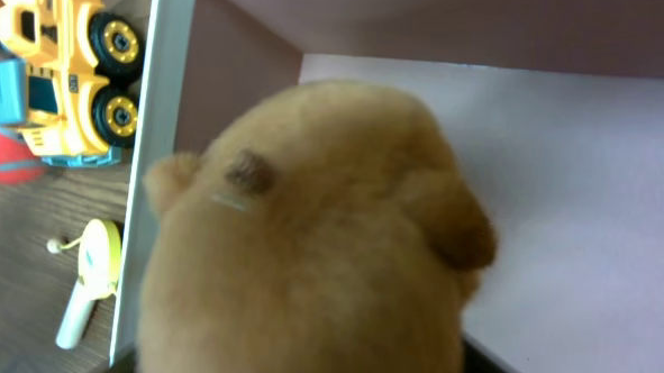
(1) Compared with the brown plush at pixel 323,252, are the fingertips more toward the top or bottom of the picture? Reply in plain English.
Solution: The fingertips are closer to the bottom edge than the brown plush at pixel 323,252.
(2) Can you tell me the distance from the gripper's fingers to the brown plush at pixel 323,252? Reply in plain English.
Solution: Straight-line range from the fingertips to the brown plush at pixel 323,252: 3.9 centimetres.
